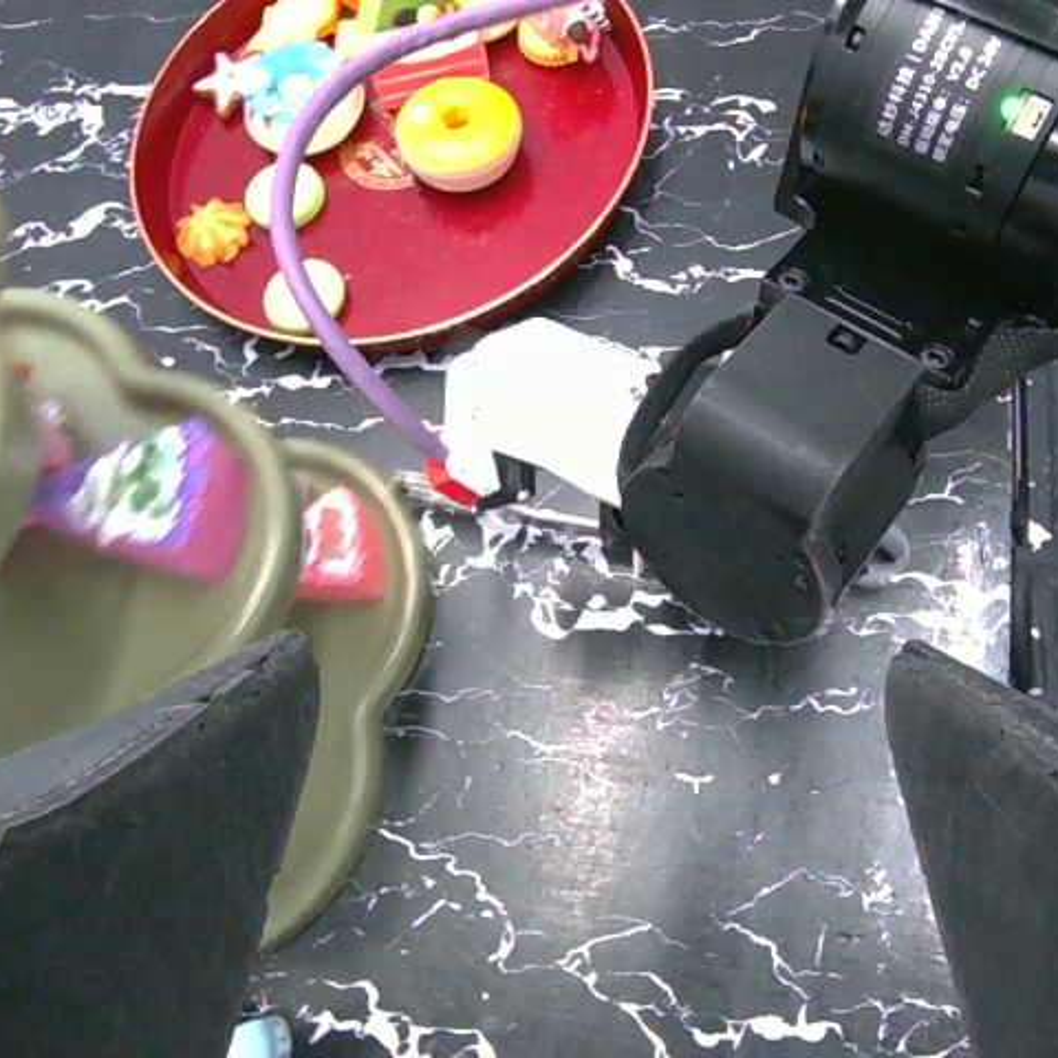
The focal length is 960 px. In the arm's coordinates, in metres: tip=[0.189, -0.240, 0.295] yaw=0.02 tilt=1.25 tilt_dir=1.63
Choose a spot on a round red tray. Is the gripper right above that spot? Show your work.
Round red tray: at (446, 258)
Where the gripper would land: (670, 816)
Offset right in the image: about -0.117 m
Offset up in the image: about 0.291 m
Image right, in the arm's axes = (cos(yaw), sin(yaw)) = (cos(0.02), sin(0.02)) = (1.000, 0.020)
Image up, in the arm's axes = (-sin(yaw), cos(yaw)) = (-0.020, 1.000)
Move = offset right * image right + offset up * image up = -0.117 * (1.000, 0.020) + 0.291 * (-0.020, 1.000) = (-0.123, 0.289) m
Target = tip + move = (0.189, -0.240) + (-0.123, 0.289) = (0.066, 0.049) m
Distance to move = sqrt((-0.123)^2 + 0.289^2) = 0.314 m
Lined up (within 0.02 m)? 0.314 >= 0.02, so no
